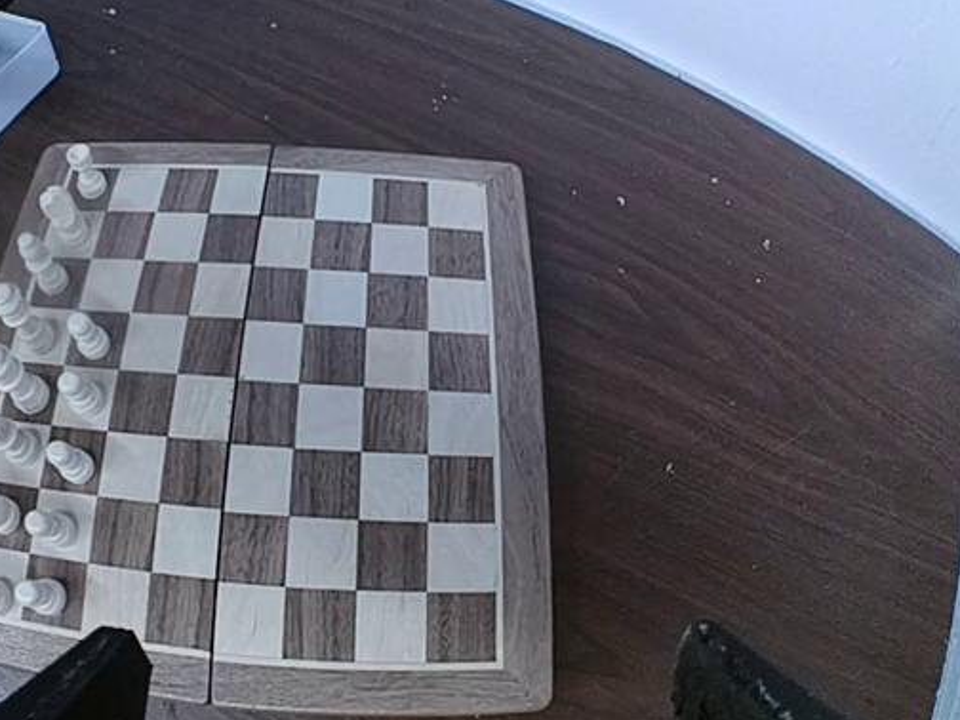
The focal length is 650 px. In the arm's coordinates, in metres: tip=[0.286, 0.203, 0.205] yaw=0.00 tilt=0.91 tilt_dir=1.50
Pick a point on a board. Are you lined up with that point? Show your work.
Board: at (313, 511)
Going straight down, the gripper lands at: (369, 657)
Gap right in the image ≈ -0.024 m
Gap up in the image ≈ 0.063 m
Image right, in the arm's axes = (cos(yaw), sin(yaw)) = (cos(0.00), sin(0.00)) = (1.000, 0.000)
Image up, in the arm's axes = (-sin(yaw), cos(yaw)) = (0.000, 1.000)
Move = gap right × image right + gap up × image up = -0.024 × (1.000, 0.000) + 0.063 × (0.000, 1.000) = (-0.024, 0.063) m
Target = tip + move = (0.286, 0.203) + (-0.024, 0.063) = (0.262, 0.266) m
Distance to move = √((-0.024)² + 0.063²) = 0.067 m
Lined up (within 0.02 m)? 0.067 ≥ 0.02, so no
